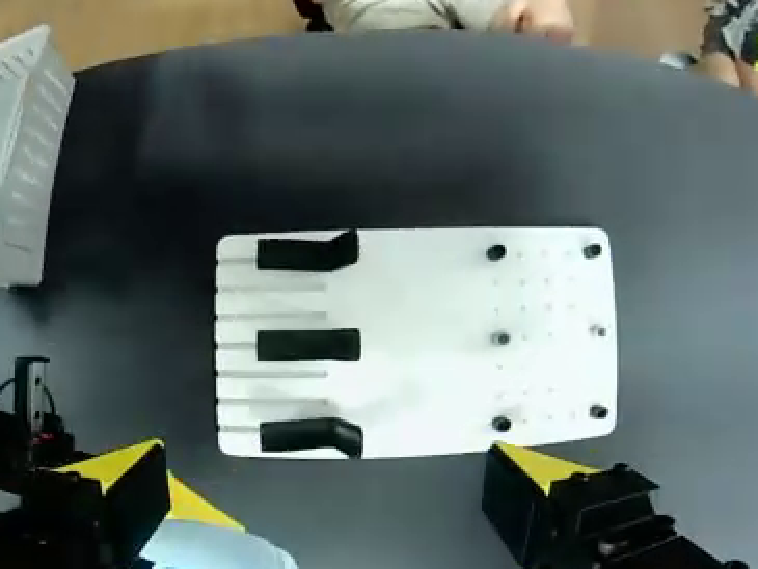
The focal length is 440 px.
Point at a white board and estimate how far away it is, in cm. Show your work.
Position in the image: (478, 343)
Edges: (416, 229), (416, 455)
Apparent size = 455 - 229 = 226 px
True size ~ 15.9 cm
Distance from the camera = focal length * true size / apparent size = 440 * 15.9 / 226 = 31.0 cm
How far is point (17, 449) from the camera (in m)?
0.134
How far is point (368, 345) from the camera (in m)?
0.298
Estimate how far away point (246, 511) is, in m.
0.296
